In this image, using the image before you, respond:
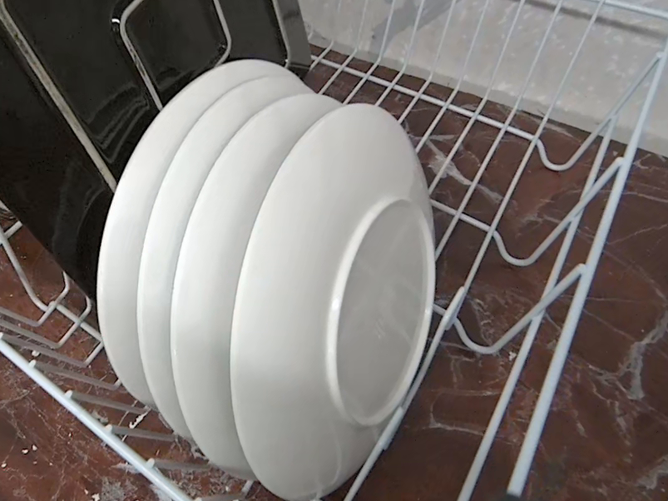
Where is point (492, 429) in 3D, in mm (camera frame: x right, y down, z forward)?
(91, 102, 396)

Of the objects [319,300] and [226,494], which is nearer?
[319,300]

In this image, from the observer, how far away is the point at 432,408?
0.399 m

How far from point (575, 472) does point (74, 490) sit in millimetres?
302

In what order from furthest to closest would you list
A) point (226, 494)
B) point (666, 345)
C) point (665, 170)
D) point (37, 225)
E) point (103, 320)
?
point (665, 170) > point (666, 345) > point (226, 494) > point (103, 320) > point (37, 225)

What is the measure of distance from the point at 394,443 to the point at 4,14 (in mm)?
319

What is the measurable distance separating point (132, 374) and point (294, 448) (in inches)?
3.38

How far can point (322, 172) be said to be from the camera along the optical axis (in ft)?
0.886

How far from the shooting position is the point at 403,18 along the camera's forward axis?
60.4 cm

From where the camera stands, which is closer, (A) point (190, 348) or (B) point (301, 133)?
(A) point (190, 348)

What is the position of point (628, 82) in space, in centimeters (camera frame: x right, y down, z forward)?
(25.2, -14.4, 57.3)

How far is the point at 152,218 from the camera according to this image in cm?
25.1

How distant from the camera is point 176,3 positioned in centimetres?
25.1

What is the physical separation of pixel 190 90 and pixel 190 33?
2.7cm

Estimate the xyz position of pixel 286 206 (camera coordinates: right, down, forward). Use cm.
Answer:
(-2.3, -1.8, 25.5)

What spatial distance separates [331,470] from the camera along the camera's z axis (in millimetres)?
305

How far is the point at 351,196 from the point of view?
0.281 metres

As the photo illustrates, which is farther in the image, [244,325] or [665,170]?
[665,170]

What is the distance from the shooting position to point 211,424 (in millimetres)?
264

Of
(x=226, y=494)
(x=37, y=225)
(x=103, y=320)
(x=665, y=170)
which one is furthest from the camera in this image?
(x=665, y=170)

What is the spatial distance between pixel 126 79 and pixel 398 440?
0.877 ft

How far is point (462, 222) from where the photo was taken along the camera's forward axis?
1.609ft

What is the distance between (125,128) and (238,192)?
2.38 inches
